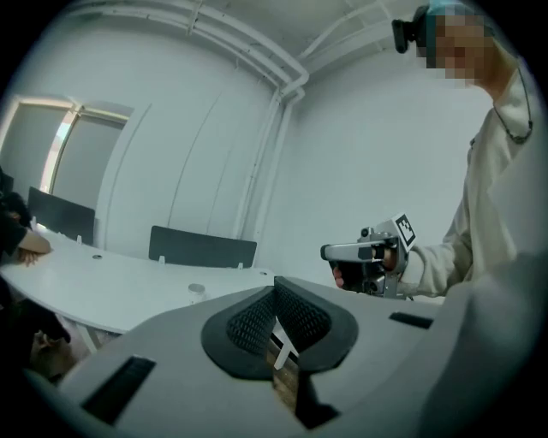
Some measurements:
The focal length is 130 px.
Input: Looking at this photo, what's the depth of pixel (220, 165)?
(A) 9110 millimeters
(B) 2079 millimeters
(C) 993 millimeters
(D) 4352 millimeters
Output: C
Input: Report the point-to-point distance between pixel (208, 282) and pixel (348, 152).
(A) 3803 millimeters
(B) 2308 millimeters
(C) 1401 millimeters
Output: C
Input: How much further from the lens than pixel (208, 282) is pixel (182, 201)?
(A) 149 millimeters
(B) 52 millimeters
(C) 88 millimeters
(D) 252 millimeters
Output: A
